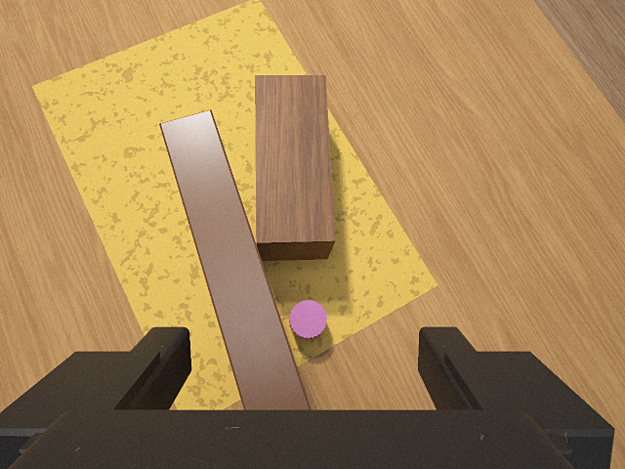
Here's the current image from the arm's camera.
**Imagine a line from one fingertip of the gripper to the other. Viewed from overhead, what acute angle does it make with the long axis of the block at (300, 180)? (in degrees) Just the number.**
88

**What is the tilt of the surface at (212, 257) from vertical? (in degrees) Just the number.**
90

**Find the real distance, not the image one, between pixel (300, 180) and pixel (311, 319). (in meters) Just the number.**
0.10

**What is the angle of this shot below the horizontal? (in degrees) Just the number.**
74

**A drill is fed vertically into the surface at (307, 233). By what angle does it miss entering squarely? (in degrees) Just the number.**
0

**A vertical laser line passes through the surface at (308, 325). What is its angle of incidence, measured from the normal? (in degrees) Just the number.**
0

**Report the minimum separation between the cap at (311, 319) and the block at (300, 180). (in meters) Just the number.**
0.03

